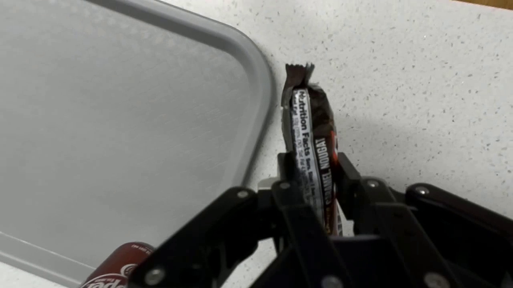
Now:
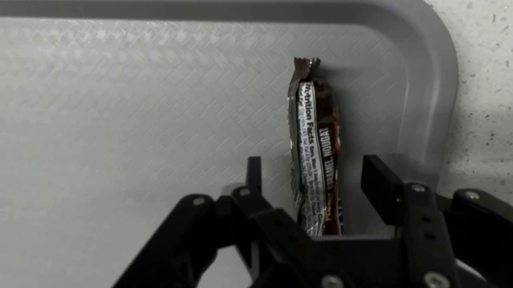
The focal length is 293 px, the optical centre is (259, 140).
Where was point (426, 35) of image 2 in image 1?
[258, 72]
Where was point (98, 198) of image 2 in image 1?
[18, 121]
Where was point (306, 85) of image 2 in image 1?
moved
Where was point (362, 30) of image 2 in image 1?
[229, 57]
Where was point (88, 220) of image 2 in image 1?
[4, 137]
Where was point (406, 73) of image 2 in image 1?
[250, 92]
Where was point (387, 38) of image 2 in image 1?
[243, 66]
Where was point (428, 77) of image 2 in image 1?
[256, 97]
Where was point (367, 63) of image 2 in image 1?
[228, 78]
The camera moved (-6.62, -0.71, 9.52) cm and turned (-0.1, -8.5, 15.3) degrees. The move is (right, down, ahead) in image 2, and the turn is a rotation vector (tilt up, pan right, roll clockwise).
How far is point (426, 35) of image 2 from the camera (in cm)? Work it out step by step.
In image 1: (258, 72)
Lens distortion: small
With the camera's turn undone = (258, 72) rotated by (0.1, 8.5, -15.3) degrees = (283, 68)
Shift in x = 283 - 426 = -143 px
Pixels from centre = 283 - 259 = 24 px
Depth = (focal length · move right - pixels from centre · move ahead) / shift = (293 · (-6.62) - 24 · 9.52) / (-143) = (-1939.66 - 228.48) / (-143) = -2168.14 / (-143) = 15.2 cm
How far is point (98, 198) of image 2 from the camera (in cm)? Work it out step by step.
In image 1: (18, 121)
Lens distortion: small
With the camera's turn undone = (18, 121) rotated by (0.1, 8.5, -15.3) degrees = (86, 175)
Shift in y = 175 - 198 = -23 px
Pixels from centre = 175 - 140 = 35 px
Depth = (focal length · move down - pixels from centre · move ahead) / shift = (293 · (-0.71) - 35 · 9.52) / (-23) = (-208.03 - 333.2) / (-23) = -541.23 / (-23) = 23.5 cm
